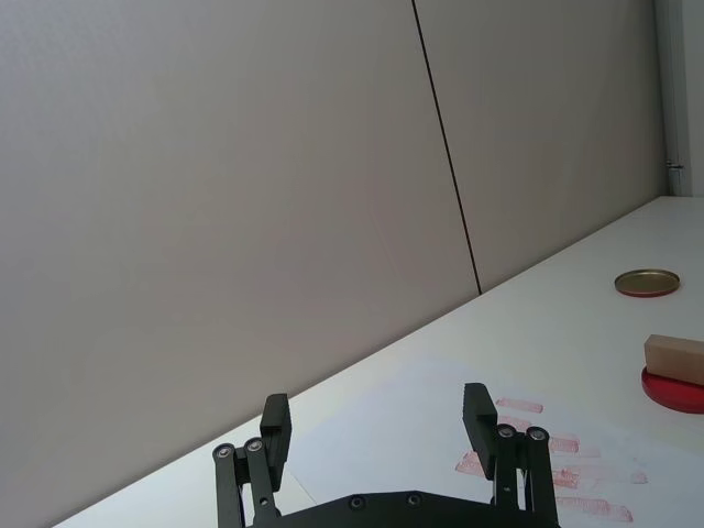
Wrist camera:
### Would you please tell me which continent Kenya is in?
Kenya is in Africa.

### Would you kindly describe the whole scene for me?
The photo shows a white tabletop beside a plain, pale wall with a dark line running down it. On the right are a round, shallow gold-coloured item and a tan block resting on something red and round. There are pinkish-red marks on the white surface, and black gripper fingers are visible at the bottom.

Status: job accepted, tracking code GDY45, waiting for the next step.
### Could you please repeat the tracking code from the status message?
The tracking code is GDY45.

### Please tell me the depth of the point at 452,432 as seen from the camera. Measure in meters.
The point at 452,432 is at a depth of 0.375 meters.

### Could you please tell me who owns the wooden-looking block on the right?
I'm sorry, but I can't tell who owns the block from a photo.

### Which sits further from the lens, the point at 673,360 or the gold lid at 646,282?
Comparing the gold lid at 646,282 with the point at 673,360, the object at greater depth is the gold lid.

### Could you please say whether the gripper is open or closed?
The gripper is open, with a clear gap between its two fingers.

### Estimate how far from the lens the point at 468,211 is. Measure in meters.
Measured from the camera, the point at 468,211 is 0.580 meters away.

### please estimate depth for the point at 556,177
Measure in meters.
Relative to the camera, the point at 556,177 sits at a depth of 0.648 meters.

